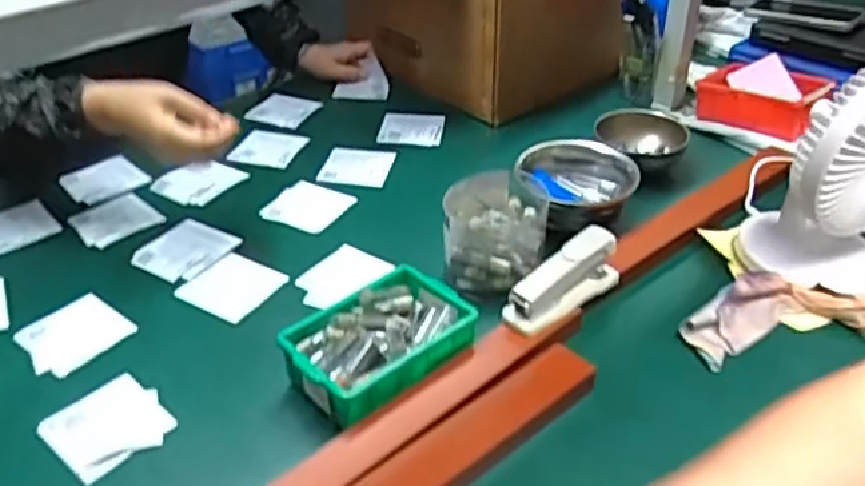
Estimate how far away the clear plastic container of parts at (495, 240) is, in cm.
77.8
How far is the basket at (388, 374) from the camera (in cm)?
66.4
